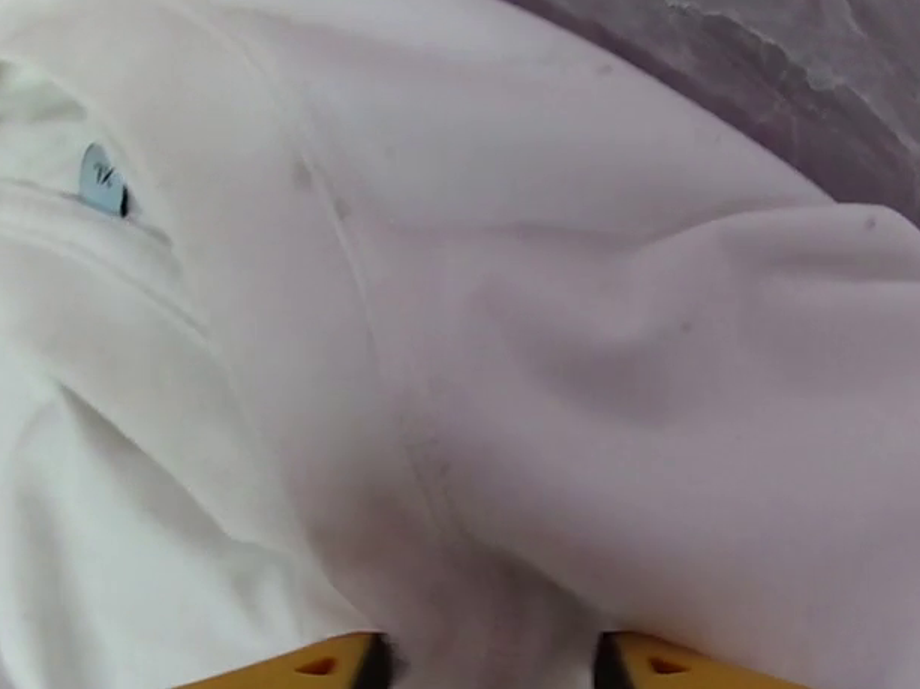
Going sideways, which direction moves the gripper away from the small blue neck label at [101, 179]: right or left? Right
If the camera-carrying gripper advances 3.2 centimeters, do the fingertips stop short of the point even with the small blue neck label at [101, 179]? Yes
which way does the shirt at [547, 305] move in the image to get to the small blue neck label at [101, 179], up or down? Up
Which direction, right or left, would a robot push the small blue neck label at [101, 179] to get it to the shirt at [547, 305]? Right
